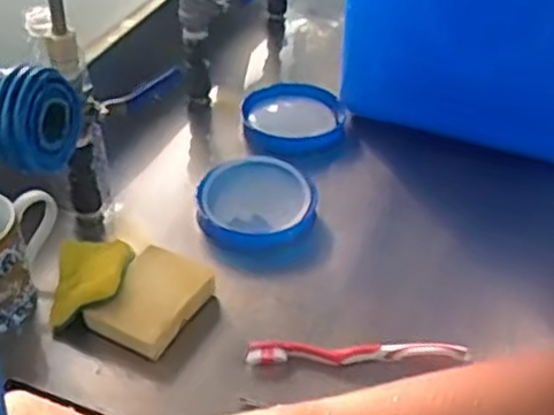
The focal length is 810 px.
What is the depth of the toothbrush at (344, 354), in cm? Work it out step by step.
Edges: (245, 353), (470, 354)
Actual size across the line of sight ~ 19.1 cm
Size in pixels = sqrt((470 - 245)**2 + (354 - 353)**2) = 225 px
Distance = focal length * actual size / size in pixels = 810 * 19.1 / 225 = 68.8 cm
